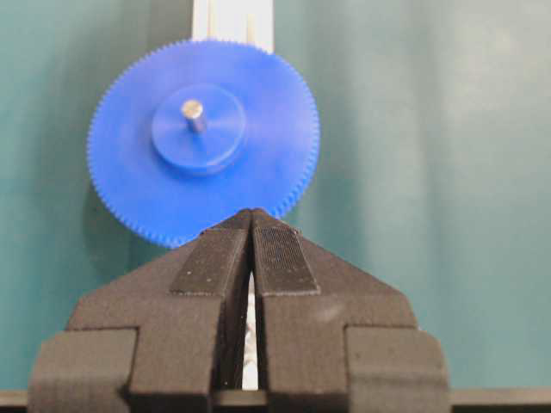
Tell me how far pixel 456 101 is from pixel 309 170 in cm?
14.5

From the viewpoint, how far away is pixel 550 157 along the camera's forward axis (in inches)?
15.11

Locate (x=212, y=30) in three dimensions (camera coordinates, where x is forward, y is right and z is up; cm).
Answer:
(42.7, -4.2, 13.4)

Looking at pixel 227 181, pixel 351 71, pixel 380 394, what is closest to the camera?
pixel 380 394

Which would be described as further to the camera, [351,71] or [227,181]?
[351,71]

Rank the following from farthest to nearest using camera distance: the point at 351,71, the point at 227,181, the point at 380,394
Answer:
the point at 351,71, the point at 227,181, the point at 380,394

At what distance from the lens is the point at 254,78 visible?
366mm

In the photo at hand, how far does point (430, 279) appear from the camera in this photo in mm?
357

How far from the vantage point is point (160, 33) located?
0.46m

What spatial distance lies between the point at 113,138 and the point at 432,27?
0.27 metres

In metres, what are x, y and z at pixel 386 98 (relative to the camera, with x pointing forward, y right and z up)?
(0.417, 0.092, 0.080)

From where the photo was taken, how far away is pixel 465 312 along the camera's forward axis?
1.135 feet

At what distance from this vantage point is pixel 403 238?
370mm

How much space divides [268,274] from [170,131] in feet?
0.82

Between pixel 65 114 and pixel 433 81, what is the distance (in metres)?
0.29

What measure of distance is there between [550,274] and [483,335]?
0.200ft

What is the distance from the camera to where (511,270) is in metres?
0.35

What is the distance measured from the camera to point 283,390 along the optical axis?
0.08 meters

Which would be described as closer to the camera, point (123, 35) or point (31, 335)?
point (31, 335)

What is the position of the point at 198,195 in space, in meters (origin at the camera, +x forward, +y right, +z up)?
(0.344, -0.042, 0.005)

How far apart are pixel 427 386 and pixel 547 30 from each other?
1.417ft

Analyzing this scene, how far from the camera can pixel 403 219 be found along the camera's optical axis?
375 mm
